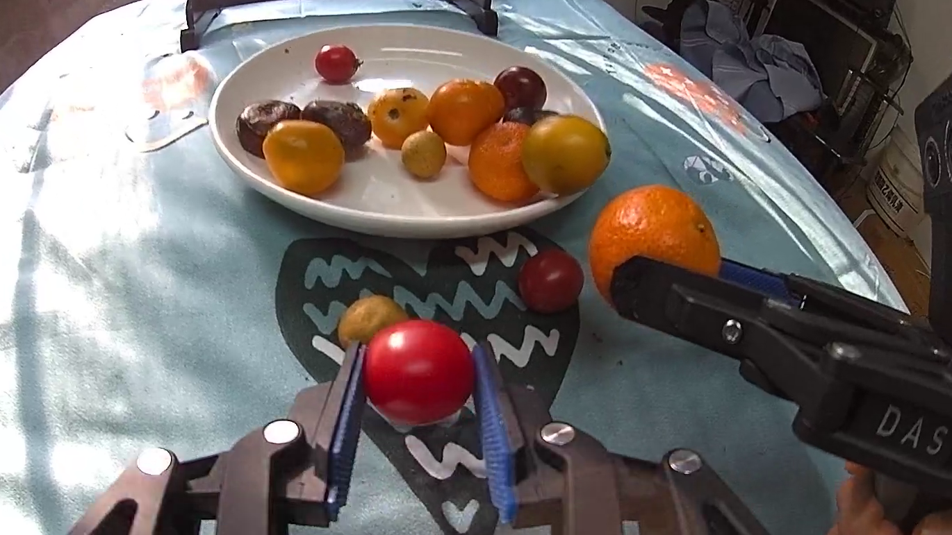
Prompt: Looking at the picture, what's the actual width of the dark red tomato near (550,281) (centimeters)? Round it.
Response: I'd put it at 3 cm.

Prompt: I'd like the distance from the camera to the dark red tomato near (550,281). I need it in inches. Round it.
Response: About 7 in.

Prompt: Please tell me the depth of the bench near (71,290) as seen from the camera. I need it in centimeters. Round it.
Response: The camera is 17 cm from the bench near (71,290).

